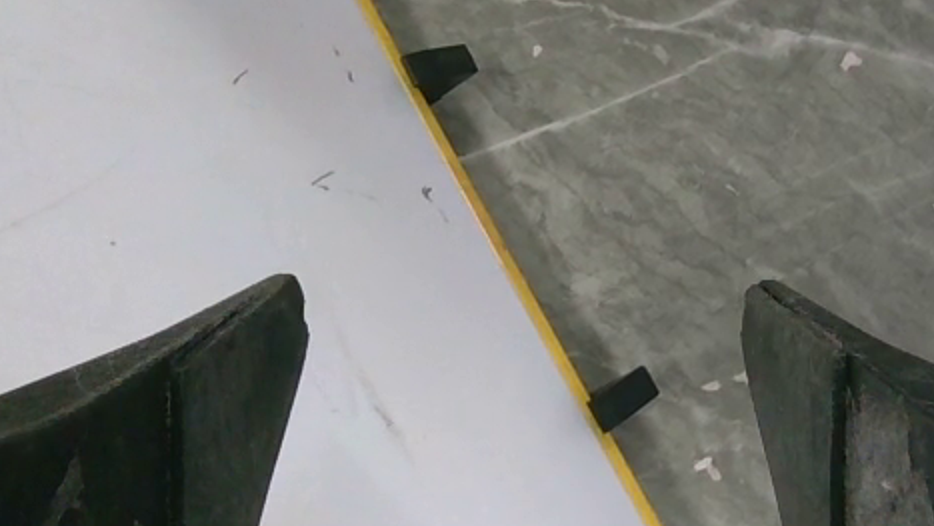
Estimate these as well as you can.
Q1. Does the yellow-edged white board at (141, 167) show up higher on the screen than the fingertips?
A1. Yes

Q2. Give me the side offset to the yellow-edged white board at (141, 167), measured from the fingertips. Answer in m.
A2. Left 0.124 m

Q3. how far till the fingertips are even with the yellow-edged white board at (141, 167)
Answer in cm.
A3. ~7.8 cm

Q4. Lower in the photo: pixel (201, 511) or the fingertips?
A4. Pixel (201, 511)

